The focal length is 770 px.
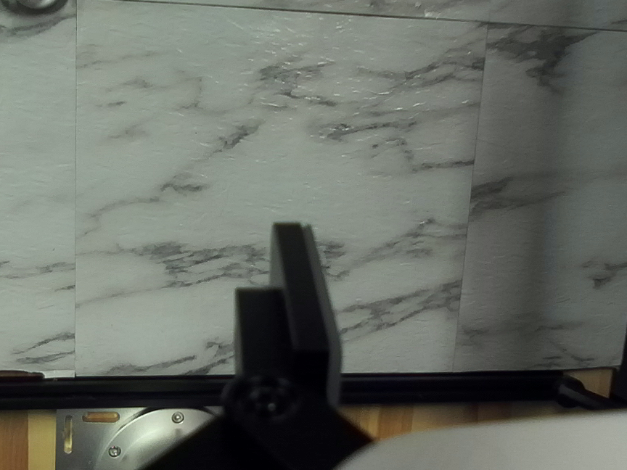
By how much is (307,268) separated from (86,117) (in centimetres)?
45.5

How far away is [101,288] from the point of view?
0.566m

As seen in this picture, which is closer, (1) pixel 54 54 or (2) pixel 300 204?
(1) pixel 54 54

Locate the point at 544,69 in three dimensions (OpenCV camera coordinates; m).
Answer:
(0.178, -0.130, 0.642)

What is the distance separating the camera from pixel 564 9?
638 millimetres

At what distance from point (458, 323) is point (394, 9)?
256 millimetres

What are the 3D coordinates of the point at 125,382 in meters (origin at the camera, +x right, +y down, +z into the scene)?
(-0.146, 0.115, 0.581)

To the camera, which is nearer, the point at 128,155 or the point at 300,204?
the point at 128,155

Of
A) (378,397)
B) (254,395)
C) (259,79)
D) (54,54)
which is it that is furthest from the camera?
(378,397)

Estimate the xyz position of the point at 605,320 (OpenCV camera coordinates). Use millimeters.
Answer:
(245, 74, 699)

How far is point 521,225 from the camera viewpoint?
0.660m

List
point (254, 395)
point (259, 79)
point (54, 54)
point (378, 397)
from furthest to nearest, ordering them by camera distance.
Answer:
point (378, 397) > point (259, 79) > point (54, 54) > point (254, 395)

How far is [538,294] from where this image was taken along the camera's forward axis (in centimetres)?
67.6

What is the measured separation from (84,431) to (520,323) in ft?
1.214

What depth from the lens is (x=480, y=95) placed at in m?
0.630

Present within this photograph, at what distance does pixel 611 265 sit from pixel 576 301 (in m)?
0.042

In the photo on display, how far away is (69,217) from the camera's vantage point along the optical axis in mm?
550

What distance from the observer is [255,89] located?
576mm

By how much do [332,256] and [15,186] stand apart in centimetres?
24.8

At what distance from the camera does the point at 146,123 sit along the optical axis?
21.89 inches

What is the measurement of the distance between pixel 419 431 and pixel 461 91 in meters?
0.280

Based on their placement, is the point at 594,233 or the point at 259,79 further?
the point at 594,233

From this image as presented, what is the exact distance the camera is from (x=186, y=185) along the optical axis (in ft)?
1.878
